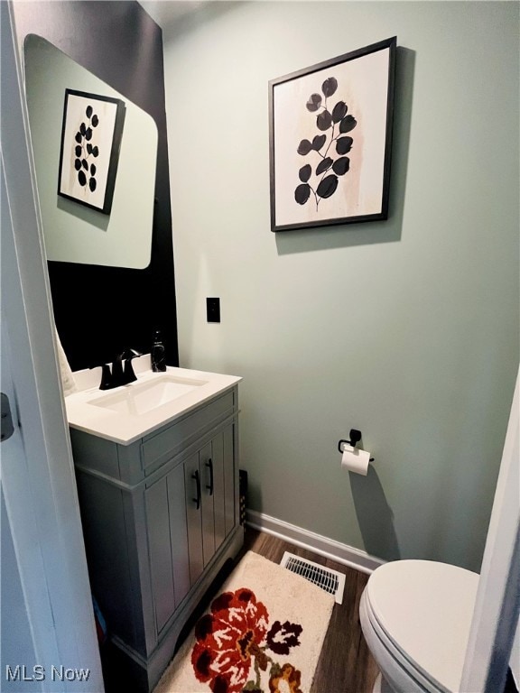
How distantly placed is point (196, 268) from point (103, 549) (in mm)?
1244

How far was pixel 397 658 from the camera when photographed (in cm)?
69

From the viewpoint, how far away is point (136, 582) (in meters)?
0.82

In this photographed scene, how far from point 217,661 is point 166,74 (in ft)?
8.34

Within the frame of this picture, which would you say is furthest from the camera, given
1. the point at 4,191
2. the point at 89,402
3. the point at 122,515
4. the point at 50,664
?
the point at 89,402

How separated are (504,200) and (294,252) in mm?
732

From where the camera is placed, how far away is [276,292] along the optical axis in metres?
1.31

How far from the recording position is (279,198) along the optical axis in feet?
3.94

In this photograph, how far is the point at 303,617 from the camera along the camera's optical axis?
1099 millimetres

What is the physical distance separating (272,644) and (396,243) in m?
1.58

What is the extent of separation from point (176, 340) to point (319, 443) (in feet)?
3.20

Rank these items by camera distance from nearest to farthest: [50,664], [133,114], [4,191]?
[4,191]
[50,664]
[133,114]

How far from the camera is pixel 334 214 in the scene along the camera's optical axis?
1113 millimetres

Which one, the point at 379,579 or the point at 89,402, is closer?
the point at 379,579

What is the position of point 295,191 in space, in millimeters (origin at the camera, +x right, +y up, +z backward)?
(153, 664, -1167)

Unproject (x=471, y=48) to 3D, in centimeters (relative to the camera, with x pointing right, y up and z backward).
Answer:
(68, 96, -88)

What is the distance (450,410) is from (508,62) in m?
1.14

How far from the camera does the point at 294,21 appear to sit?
1091 millimetres

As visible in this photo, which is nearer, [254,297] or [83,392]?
[83,392]

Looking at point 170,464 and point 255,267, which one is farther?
point 255,267

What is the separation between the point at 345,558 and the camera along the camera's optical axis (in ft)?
4.43

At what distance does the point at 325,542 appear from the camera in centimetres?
138

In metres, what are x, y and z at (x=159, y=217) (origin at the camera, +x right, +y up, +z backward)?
(-0.53, 0.68, -1.42)
